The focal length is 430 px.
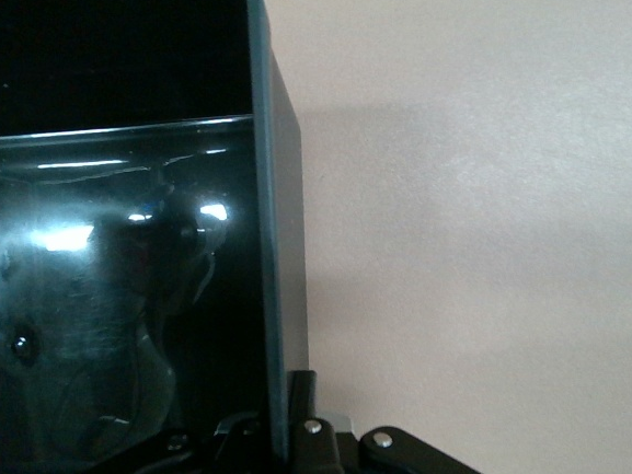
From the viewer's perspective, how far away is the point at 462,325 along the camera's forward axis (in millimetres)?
208

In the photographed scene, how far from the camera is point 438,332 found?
20.9 cm

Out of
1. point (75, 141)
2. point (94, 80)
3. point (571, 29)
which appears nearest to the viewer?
point (94, 80)

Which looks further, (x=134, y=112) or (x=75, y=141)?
(x=75, y=141)

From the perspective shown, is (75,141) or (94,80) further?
(75,141)

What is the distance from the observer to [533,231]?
0.203 m

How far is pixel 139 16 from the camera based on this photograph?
122 mm

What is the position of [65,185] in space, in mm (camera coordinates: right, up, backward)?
(-131, 27, -221)

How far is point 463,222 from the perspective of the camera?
0.207 metres

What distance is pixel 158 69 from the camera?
0.513 feet

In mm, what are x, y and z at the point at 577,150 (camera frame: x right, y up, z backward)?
(126, 42, -200)

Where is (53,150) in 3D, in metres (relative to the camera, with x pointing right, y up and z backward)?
(-0.137, 0.045, -0.221)

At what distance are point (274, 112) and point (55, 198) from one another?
168mm

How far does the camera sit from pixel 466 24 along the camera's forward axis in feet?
0.671

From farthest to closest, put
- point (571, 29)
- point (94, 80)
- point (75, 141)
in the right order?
point (75, 141) → point (571, 29) → point (94, 80)

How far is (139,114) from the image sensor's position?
0.665 feet

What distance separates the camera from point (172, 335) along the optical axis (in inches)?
8.56

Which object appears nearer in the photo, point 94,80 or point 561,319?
point 94,80

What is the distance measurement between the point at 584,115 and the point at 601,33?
0.039 meters

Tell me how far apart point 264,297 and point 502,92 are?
0.163 meters

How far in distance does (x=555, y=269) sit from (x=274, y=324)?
15.7cm

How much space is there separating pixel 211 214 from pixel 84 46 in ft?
0.309
